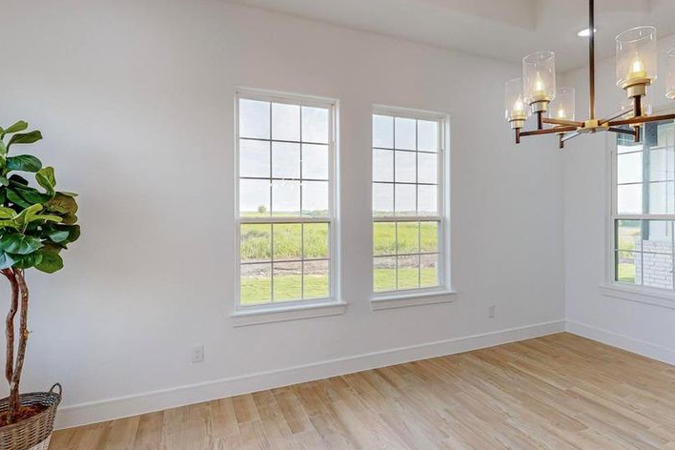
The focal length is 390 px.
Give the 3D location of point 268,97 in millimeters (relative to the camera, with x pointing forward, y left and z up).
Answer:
(3120, 564, 1044)

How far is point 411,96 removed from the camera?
3.58m

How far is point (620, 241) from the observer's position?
4.04m

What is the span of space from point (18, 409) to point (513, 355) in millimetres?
3829

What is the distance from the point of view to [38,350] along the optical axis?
2.52 metres

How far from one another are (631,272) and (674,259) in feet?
1.35

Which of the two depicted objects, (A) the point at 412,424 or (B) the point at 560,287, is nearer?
(A) the point at 412,424

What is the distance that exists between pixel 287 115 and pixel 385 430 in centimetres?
245

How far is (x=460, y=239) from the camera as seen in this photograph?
12.7 feet

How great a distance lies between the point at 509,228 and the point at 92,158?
3.84 metres

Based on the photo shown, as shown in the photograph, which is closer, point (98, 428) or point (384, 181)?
point (98, 428)

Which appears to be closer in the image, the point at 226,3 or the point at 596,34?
the point at 226,3

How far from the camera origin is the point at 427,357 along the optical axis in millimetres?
3732

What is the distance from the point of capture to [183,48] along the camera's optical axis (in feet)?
9.19

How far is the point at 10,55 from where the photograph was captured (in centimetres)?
241

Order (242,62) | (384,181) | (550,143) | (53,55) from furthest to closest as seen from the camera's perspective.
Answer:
(550,143) → (384,181) → (242,62) → (53,55)

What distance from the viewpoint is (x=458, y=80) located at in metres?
3.80

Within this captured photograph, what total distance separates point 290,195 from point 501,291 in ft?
8.18

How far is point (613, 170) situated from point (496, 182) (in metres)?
1.25

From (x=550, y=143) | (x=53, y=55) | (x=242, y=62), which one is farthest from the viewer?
(x=550, y=143)

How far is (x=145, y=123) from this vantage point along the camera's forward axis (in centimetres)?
271

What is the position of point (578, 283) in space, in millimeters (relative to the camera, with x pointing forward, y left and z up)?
(4362, -2722, -656)

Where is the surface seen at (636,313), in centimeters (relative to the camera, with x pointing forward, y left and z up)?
(384, -297, -87)
